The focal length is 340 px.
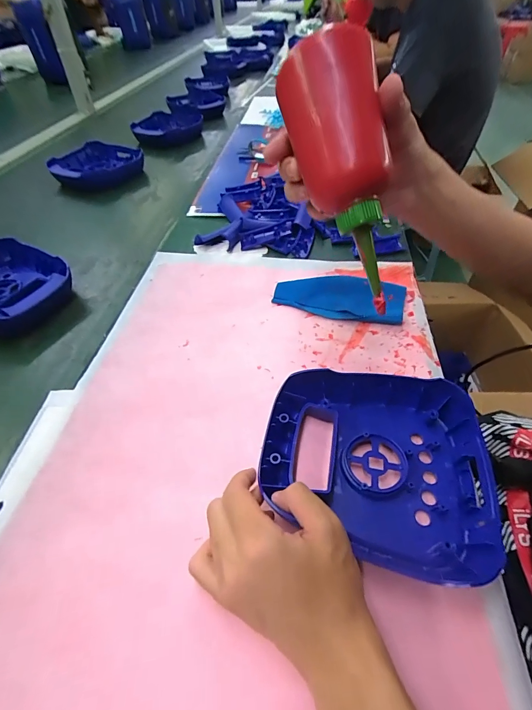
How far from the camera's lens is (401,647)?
0.734 feet

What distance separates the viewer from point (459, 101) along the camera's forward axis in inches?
40.63

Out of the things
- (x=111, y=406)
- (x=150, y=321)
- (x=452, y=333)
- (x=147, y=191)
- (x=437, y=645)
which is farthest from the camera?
(x=452, y=333)

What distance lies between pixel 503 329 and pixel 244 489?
128.5 cm

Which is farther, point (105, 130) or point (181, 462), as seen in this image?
point (105, 130)

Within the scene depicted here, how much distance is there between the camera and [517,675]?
216 mm

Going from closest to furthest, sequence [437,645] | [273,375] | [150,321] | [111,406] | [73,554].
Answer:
[437,645], [73,554], [111,406], [273,375], [150,321]

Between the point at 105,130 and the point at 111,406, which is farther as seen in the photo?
the point at 105,130

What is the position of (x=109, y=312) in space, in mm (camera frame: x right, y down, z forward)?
(-217, -59, 466)

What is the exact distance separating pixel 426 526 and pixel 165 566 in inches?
8.04

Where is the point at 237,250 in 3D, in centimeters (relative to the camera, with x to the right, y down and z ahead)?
(-4.6, -16.7, 54.0)

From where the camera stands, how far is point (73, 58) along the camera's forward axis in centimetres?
91.7

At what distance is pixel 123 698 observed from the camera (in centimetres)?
20.5

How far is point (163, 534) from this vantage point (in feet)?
0.88

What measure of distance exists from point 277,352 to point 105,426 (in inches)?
7.79

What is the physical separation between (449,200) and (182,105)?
1.01 meters

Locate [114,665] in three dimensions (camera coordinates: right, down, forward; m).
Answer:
(-0.097, 0.199, 0.216)

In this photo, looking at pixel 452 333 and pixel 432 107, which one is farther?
pixel 452 333

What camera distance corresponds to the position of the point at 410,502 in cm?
27.9

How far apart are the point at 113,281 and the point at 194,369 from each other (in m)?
0.23

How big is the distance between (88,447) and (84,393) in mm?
70

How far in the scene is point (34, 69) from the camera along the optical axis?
54.20 inches

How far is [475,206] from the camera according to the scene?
0.32 metres
